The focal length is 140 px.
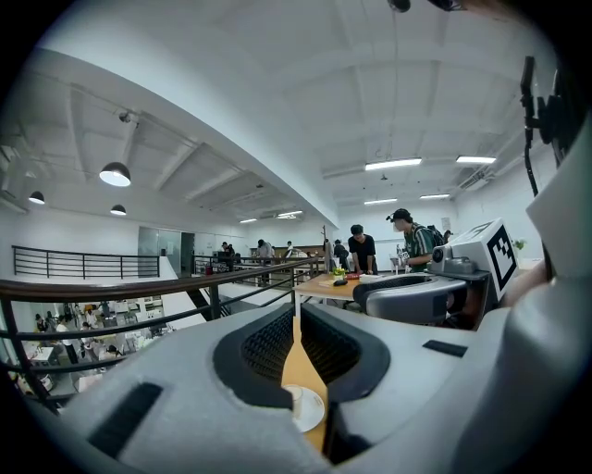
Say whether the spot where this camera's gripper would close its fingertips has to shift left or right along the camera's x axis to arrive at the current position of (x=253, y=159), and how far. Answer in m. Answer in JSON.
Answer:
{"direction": "left", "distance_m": 0.461}

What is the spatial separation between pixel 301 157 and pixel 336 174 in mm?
1709

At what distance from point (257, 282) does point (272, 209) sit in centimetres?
364.6

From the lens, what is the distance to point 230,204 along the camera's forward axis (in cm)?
585.2

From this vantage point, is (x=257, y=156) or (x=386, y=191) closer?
(x=257, y=156)

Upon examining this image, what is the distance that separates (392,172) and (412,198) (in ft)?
7.67

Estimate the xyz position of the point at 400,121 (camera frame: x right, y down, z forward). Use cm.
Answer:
(212.9, -229.2, 198.4)

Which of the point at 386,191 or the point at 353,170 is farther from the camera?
the point at 386,191

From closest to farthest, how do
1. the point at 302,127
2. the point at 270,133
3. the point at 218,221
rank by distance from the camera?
the point at 270,133 → the point at 302,127 → the point at 218,221

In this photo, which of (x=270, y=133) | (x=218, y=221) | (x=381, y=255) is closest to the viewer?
(x=270, y=133)

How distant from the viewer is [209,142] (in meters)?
1.01

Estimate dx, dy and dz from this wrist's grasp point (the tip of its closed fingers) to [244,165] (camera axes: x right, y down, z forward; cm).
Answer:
(-59.5, -83.6, 134.1)

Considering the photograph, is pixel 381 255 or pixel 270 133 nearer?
pixel 270 133

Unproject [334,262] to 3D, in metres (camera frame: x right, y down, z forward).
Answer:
(0.781, 0.589, 2.744)

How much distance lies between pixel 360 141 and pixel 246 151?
284.5 centimetres

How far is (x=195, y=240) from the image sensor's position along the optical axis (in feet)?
20.07

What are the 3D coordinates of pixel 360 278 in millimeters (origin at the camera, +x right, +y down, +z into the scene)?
(792, 551, 1585)

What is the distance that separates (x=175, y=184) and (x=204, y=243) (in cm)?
308.4

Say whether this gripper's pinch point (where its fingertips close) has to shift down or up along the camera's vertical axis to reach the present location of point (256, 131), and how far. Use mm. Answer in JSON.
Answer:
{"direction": "up", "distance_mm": 1243}

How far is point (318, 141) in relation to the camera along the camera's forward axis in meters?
2.86

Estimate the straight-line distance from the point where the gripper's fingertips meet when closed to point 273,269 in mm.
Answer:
1544

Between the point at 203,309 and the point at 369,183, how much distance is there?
5.44 metres

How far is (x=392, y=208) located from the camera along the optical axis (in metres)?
5.33

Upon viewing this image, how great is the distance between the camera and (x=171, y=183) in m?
4.02

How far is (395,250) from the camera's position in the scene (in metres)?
5.24

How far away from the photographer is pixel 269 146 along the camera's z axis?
161.6 cm

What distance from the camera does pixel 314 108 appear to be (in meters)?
2.02
